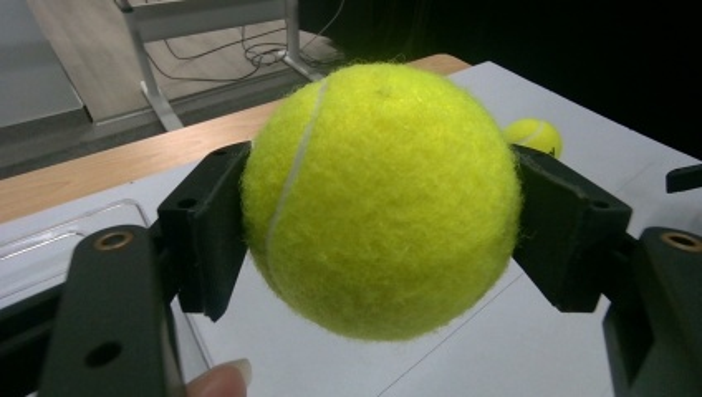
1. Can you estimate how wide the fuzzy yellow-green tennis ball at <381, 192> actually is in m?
About 0.070 m across.
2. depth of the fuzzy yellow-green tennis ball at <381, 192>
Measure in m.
The camera is 0.077 m from the fuzzy yellow-green tennis ball at <381, 192>.
